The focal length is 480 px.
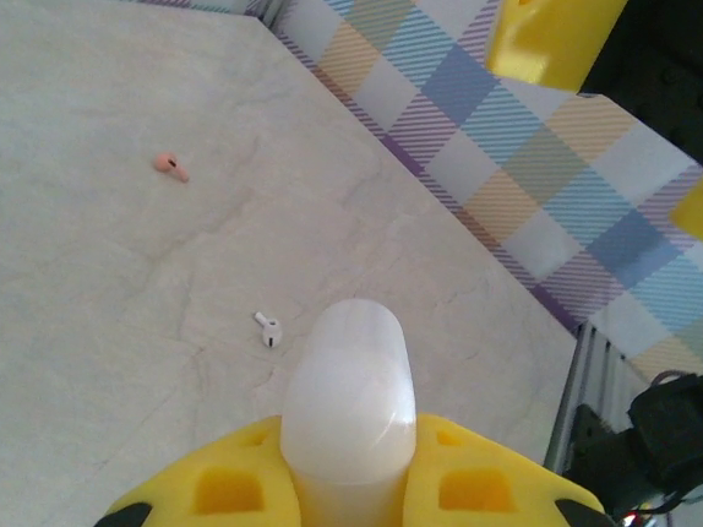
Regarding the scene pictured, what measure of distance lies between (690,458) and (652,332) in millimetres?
377

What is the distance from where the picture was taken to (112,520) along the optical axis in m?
0.057

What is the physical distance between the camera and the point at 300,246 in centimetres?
47.0

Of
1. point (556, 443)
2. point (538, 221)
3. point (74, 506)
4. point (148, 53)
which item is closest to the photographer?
point (74, 506)

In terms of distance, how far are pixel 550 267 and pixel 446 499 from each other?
0.750m

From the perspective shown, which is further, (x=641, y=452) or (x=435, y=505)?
(x=641, y=452)

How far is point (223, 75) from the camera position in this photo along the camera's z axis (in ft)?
1.970

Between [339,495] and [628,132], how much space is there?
28.43 inches

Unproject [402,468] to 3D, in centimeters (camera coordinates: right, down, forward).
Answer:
(0.7, 2.9, 6.8)

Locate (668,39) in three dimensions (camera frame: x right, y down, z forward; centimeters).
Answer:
(11.1, -7.9, 16.9)

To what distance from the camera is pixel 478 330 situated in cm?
55.5

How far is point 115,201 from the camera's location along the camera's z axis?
377 mm

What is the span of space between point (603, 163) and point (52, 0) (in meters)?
0.703

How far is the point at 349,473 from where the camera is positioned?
0.065 metres

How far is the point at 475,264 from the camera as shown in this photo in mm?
658

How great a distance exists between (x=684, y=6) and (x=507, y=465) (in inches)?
6.80

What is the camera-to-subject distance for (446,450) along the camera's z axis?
7.3cm

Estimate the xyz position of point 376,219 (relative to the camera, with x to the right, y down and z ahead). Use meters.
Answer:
(0.030, -0.053, 0.585)

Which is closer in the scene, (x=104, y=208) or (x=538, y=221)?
(x=104, y=208)

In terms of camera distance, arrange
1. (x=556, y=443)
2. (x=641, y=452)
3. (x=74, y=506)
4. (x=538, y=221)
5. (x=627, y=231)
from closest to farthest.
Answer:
(x=74, y=506) → (x=641, y=452) → (x=556, y=443) → (x=627, y=231) → (x=538, y=221)

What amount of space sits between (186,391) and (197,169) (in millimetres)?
231

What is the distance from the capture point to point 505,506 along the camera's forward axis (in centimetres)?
6.4

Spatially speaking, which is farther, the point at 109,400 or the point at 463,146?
the point at 463,146
